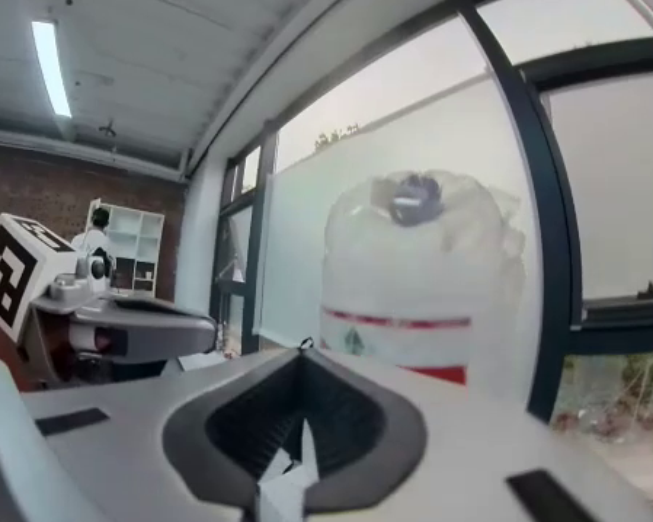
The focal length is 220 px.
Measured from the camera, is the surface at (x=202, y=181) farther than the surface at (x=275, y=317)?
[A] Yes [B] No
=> [A] Yes
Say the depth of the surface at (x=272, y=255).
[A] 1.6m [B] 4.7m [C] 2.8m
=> [A] 1.6m
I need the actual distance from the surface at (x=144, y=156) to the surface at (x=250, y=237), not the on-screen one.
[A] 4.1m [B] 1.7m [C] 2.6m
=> [C] 2.6m
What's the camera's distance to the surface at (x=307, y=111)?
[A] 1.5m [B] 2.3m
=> [A] 1.5m
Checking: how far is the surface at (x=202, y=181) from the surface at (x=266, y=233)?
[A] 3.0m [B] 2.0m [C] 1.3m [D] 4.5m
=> [C] 1.3m
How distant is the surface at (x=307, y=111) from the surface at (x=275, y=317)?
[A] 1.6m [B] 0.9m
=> [A] 1.6m
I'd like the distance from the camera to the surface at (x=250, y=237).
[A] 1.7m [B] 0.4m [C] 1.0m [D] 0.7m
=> [A] 1.7m
